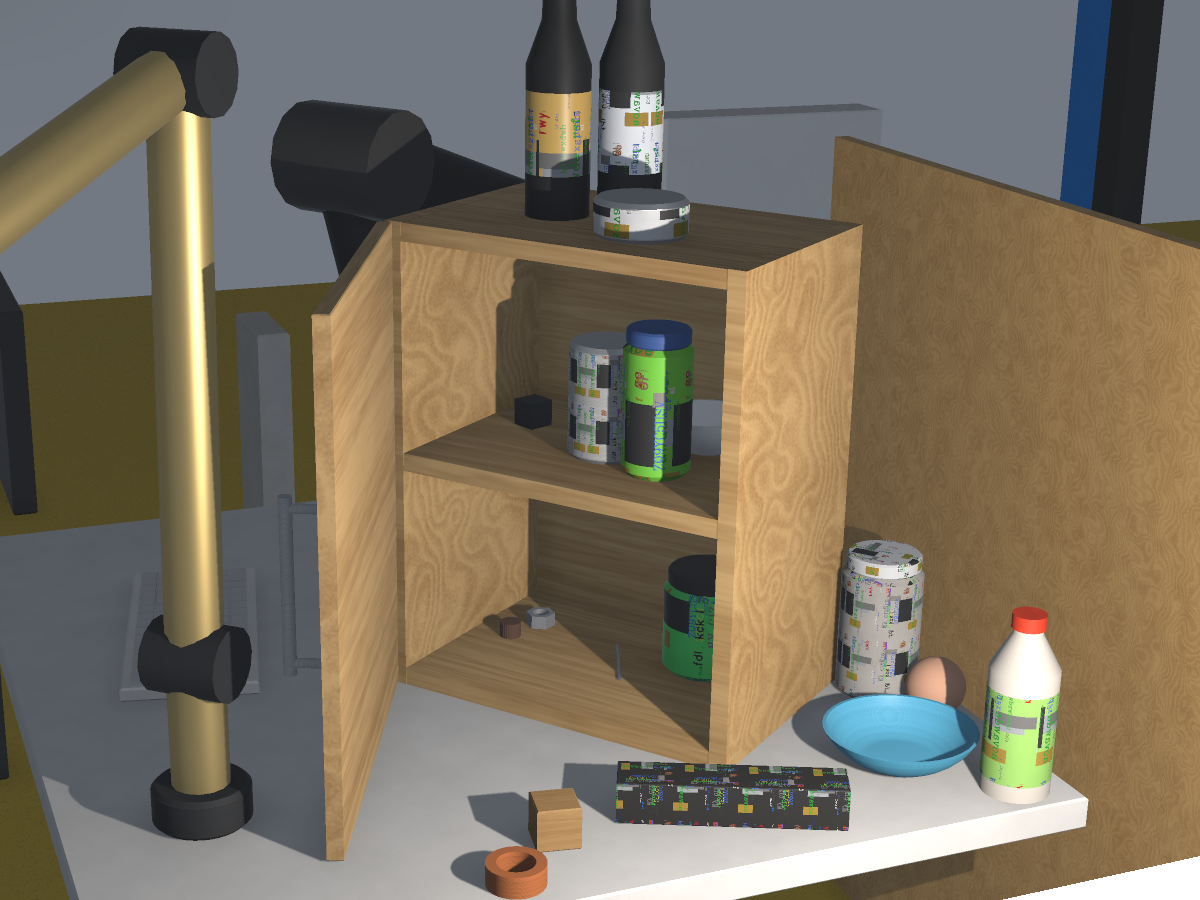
nearest to cam (the point at x=227, y=103|the cube at x=533, y=411) - The point at x=227, y=103
nearest to cam (the can at x=641, y=216|the point at x=875, y=350) - The can at x=641, y=216
Distance (the can at x=641, y=216, the cube at x=533, y=411) - 0.29 metres
depth to the point at x=555, y=687 - 1.85 metres
depth of the point at x=317, y=724 - 1.81 metres
viewer distance to the point at x=927, y=753 - 1.77 metres
depth at the point at x=1135, y=437 - 2.02 metres
